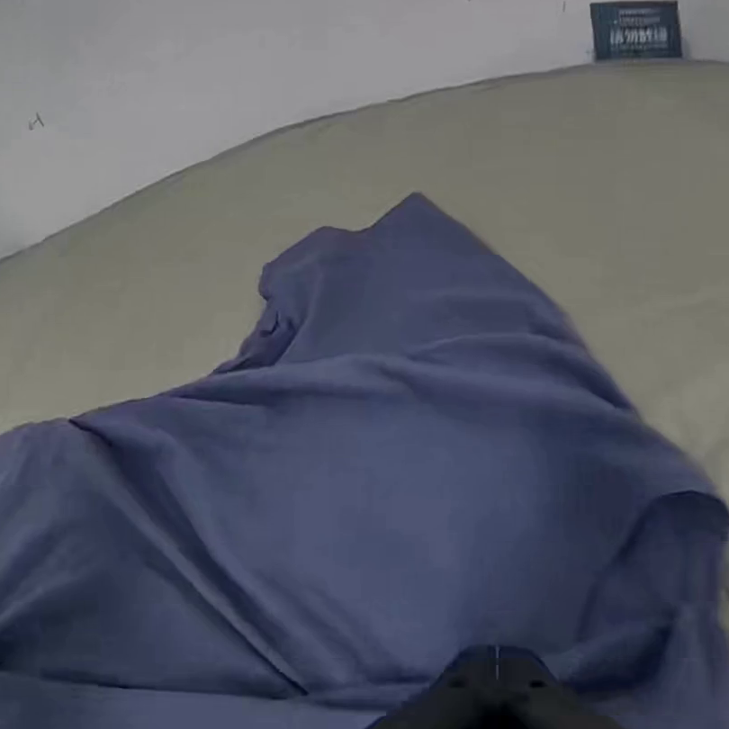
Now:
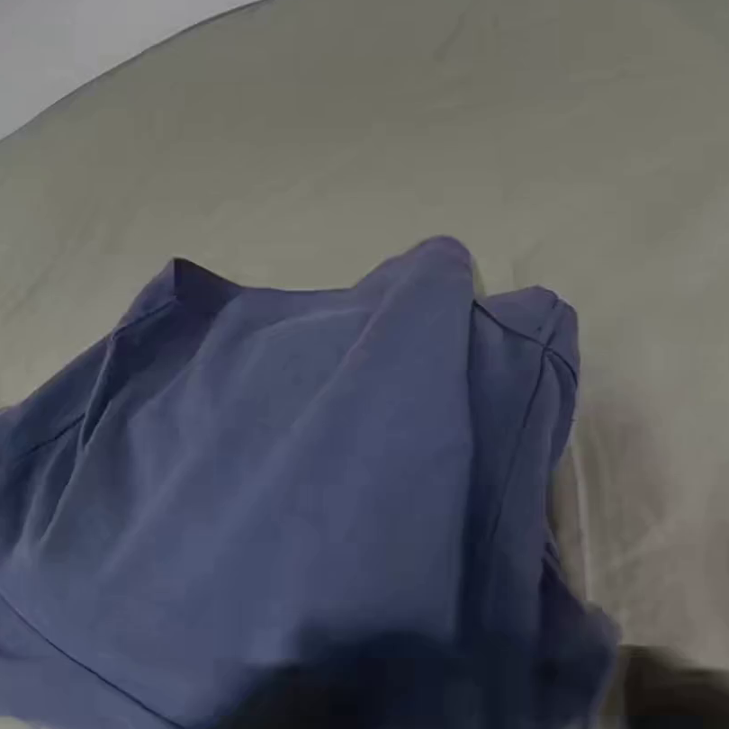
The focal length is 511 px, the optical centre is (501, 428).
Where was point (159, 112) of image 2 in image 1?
[242, 255]
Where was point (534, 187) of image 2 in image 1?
[716, 437]
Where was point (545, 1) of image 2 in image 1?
[648, 153]
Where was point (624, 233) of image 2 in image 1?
out of view
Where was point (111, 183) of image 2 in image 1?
[201, 345]
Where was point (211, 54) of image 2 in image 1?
[286, 181]
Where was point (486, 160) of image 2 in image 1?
[659, 396]
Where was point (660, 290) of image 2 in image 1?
out of view
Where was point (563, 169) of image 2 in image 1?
out of view
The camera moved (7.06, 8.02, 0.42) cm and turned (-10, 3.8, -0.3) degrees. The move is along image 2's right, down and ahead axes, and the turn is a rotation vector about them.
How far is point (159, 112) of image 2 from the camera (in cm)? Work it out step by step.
Same point in image 1: (242, 255)
Lens distortion: too large to triangulate
Estimated depth ≈ 37.3 cm
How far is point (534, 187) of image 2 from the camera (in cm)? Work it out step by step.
Same point in image 1: (716, 437)
Lens distortion: too large to triangulate
Estimated depth ≈ 22.8 cm
